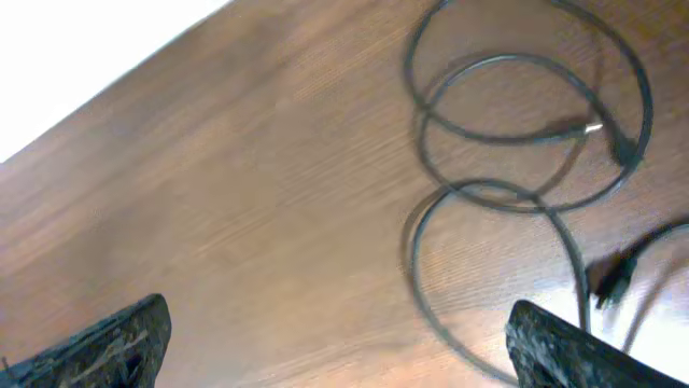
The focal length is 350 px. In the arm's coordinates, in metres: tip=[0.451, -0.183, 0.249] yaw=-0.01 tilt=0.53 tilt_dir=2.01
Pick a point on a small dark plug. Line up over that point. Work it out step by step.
Small dark plug: at (614, 279)
Spot straight below the gripper: (406, 240)
Offset right in the picture ≈ 0.178 m
Offset up in the picture ≈ -0.028 m
Picture right, in the arm's axes = (cos(yaw), sin(yaw)) = (cos(-0.01), sin(-0.01)) = (1.000, -0.010)
Picture up, in the arm's axes = (-sin(yaw), cos(yaw)) = (0.010, 1.000)
Move = offset right × picture right + offset up × picture up = 0.178 × (1.000, -0.010) + (-0.028) × (0.010, 1.000) = (0.178, -0.030) m
Goal = tip + move = (0.451, -0.183) + (0.178, -0.030) = (0.629, -0.213) m
Distance to move = √(0.178² + (-0.030)²) = 0.181 m
Lined up before moving (within 0.02 m)? 0.181 ≥ 0.02, so no
